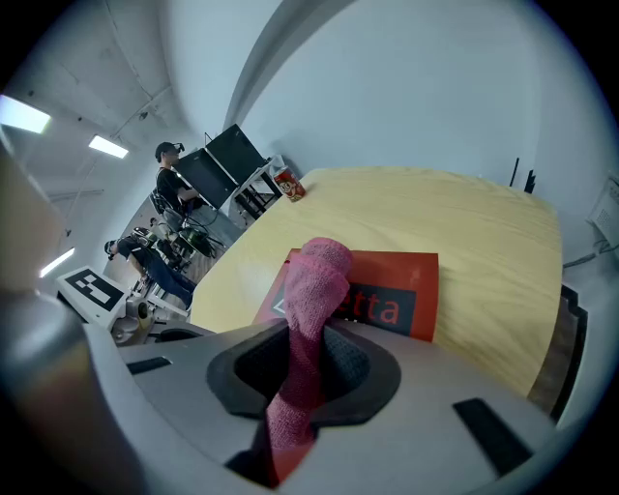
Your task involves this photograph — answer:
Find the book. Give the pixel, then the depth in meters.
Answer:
(412, 290), 0.092 meters

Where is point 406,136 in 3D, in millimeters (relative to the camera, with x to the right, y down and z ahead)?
(511, -550, 575)

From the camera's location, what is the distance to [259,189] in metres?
3.14

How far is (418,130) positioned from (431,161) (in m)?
0.18

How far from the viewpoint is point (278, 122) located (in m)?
1.11

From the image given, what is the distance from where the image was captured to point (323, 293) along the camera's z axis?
94 mm

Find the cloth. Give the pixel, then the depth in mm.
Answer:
(312, 300), 91 mm

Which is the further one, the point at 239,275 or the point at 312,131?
the point at 312,131

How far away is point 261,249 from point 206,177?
41.60 inches

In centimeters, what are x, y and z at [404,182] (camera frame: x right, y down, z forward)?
(16.6, -10.4, 21.5)

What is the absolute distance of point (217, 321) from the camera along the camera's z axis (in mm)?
248

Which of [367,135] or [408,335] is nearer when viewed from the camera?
[408,335]

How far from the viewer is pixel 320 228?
258mm

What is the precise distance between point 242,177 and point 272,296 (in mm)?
1389

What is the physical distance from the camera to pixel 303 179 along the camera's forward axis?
472 millimetres

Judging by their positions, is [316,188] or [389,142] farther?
[389,142]

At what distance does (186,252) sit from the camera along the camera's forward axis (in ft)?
11.11

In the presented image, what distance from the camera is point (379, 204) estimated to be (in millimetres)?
217

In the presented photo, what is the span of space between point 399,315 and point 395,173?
262mm
